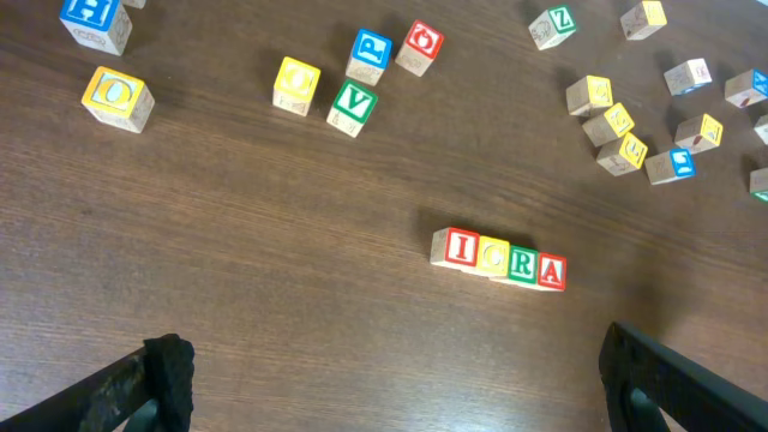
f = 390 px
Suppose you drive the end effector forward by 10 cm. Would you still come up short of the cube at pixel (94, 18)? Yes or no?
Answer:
yes
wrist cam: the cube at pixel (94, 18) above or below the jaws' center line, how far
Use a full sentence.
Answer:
Seen from the wrist camera, the cube at pixel (94, 18) sits off the gripper axis vertically, at 7.8 cm up.
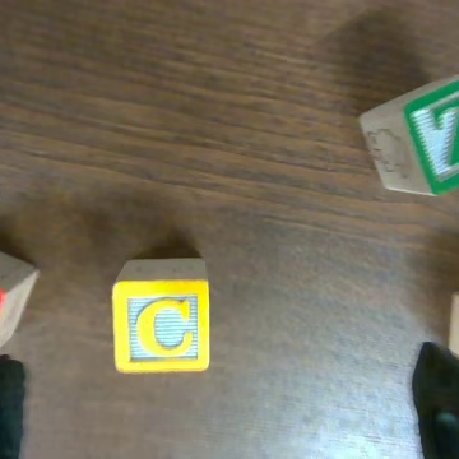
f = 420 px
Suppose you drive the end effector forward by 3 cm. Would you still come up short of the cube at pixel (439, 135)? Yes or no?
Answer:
yes
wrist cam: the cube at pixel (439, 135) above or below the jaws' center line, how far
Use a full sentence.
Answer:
Seen from the wrist camera, the cube at pixel (439, 135) sits off the gripper axis vertically, at 4.3 cm up.
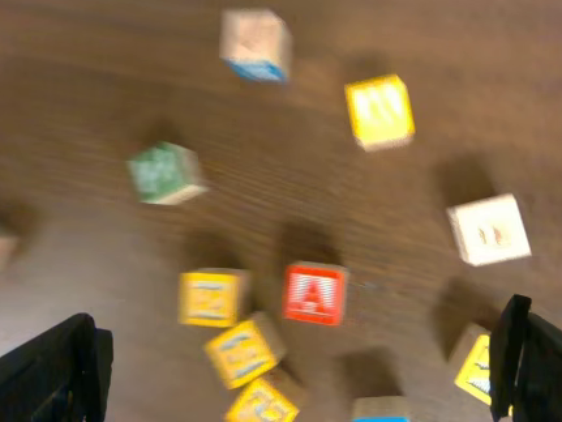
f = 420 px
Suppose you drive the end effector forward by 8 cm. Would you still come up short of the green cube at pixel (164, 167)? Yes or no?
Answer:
yes
